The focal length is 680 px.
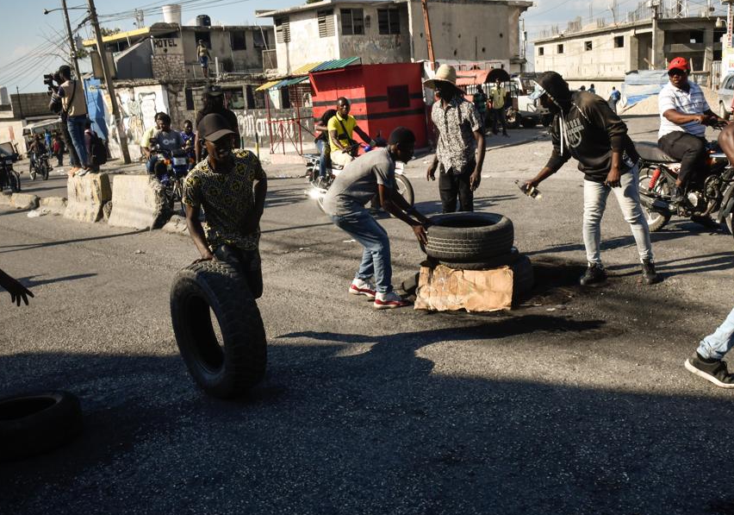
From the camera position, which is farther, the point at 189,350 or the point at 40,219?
the point at 40,219

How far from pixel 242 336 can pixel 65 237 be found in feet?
31.6

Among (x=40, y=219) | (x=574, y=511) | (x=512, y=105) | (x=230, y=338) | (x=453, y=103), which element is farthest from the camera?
(x=512, y=105)

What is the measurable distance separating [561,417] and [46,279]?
755 cm

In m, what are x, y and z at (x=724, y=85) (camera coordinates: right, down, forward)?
(15.14, -7.25, 28.49)

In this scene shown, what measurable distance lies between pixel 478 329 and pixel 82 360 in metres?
3.37

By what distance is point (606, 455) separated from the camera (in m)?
3.48

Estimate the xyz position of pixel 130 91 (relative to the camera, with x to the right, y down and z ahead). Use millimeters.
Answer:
(-14007, -9850, 41429)

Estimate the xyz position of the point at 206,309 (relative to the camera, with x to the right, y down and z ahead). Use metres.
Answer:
(-1.17, 0.38, 5.03)

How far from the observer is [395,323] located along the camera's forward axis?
20.0 feet

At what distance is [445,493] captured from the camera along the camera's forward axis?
328 cm

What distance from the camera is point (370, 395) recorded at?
14.8 ft

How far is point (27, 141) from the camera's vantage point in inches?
1740

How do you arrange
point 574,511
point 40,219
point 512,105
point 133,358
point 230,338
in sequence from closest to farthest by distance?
point 574,511 → point 230,338 → point 133,358 → point 40,219 → point 512,105

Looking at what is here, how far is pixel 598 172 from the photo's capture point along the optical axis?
21.1 ft

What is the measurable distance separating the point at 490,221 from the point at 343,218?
150cm

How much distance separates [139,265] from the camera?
31.6ft

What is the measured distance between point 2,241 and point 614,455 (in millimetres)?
12665

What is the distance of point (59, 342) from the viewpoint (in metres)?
6.44

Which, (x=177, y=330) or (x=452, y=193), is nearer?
(x=177, y=330)

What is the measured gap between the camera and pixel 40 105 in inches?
2535

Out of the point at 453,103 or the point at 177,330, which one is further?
the point at 453,103

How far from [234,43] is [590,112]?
49561 millimetres
